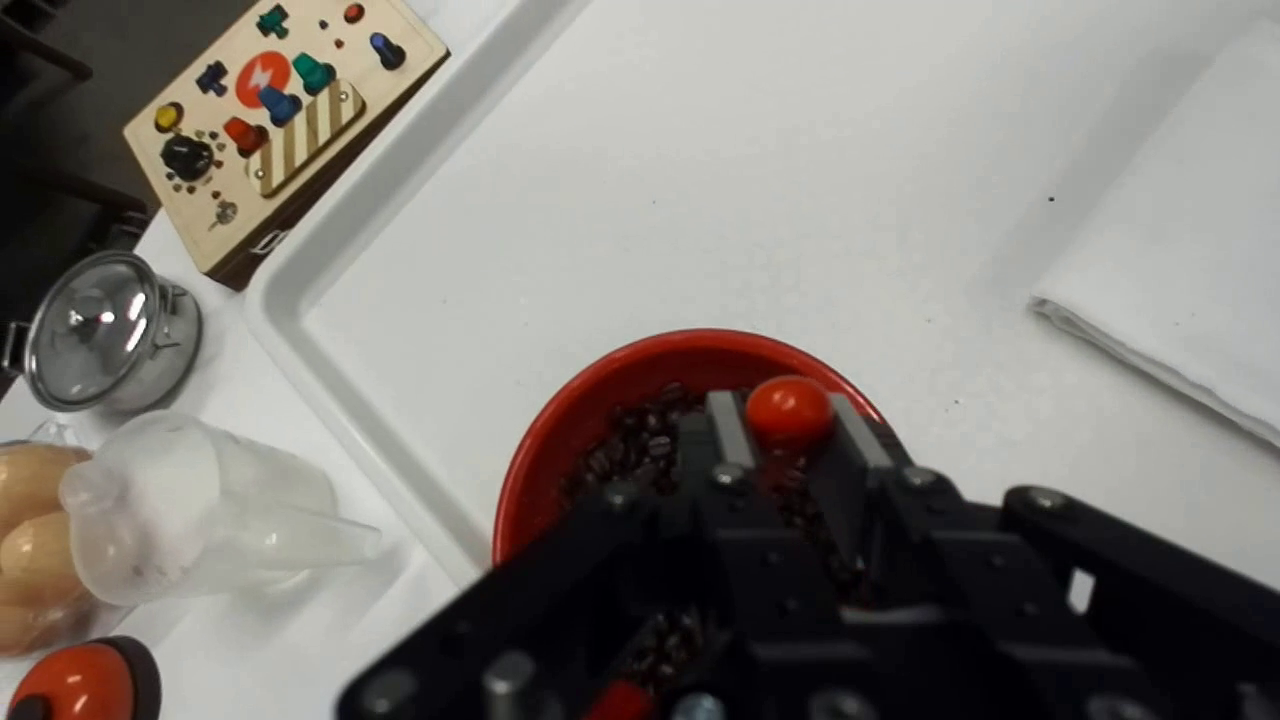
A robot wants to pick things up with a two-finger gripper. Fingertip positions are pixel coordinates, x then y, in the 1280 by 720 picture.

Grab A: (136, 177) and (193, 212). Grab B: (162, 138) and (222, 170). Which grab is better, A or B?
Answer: B

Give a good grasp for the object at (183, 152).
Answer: [[171, 194], [214, 128]]

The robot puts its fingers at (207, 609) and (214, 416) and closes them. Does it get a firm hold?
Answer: Yes

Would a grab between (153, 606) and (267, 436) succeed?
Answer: Yes

